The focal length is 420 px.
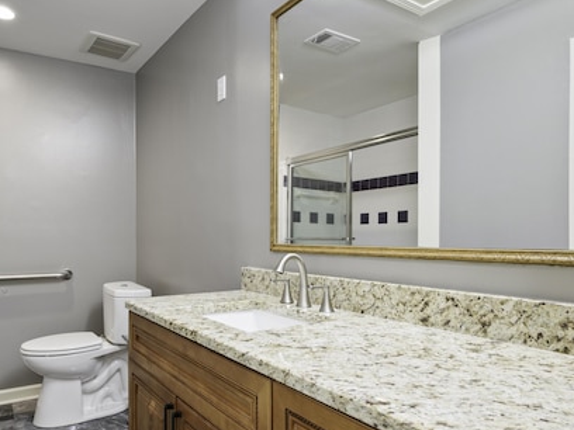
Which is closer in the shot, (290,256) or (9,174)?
(290,256)

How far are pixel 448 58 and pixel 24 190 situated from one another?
8.48ft

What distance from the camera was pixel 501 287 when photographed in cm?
110

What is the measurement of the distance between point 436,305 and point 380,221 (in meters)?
0.34

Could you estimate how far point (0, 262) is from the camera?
8.09 feet

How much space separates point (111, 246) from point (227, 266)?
133 cm

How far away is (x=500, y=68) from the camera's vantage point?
1148 millimetres

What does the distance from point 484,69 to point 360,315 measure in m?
0.75

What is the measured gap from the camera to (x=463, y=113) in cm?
122

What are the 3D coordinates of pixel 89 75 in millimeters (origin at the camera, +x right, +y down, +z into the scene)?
(-1445, -1019, 2925)

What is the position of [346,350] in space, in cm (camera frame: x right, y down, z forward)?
(13, 30, 91)

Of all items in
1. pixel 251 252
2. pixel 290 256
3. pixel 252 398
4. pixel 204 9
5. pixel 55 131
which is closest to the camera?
pixel 252 398

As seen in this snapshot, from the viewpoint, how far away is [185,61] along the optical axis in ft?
8.19

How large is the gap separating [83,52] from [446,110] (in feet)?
8.10

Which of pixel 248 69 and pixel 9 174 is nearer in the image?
pixel 248 69

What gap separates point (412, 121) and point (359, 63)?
326 mm

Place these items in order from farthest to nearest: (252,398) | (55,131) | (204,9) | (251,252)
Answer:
(55,131)
(204,9)
(251,252)
(252,398)

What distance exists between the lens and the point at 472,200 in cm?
119

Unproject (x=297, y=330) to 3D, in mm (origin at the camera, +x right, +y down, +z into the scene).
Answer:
(24, 309, 1098)

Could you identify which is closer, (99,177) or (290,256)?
(290,256)

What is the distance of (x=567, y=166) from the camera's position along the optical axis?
102 cm

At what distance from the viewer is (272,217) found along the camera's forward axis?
1787 millimetres

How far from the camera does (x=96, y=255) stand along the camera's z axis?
2.86 metres
